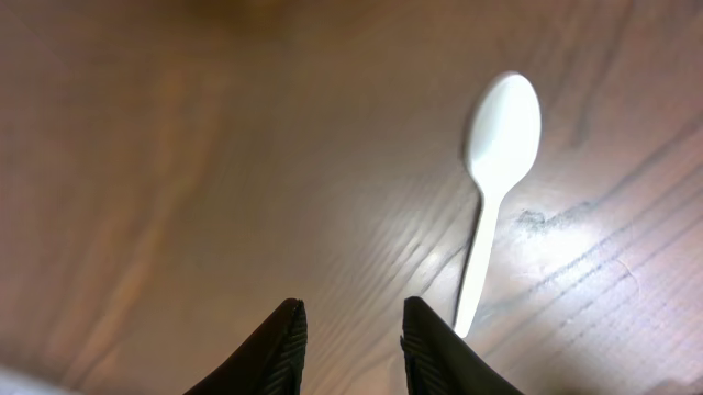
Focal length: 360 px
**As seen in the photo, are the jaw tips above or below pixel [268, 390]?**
above

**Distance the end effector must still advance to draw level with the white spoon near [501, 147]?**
~11.6 centimeters

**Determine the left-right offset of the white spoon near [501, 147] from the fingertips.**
right: 8.3 centimeters

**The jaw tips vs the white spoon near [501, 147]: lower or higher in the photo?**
lower

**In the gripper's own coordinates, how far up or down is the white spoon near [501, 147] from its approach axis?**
up: 1.5 centimeters

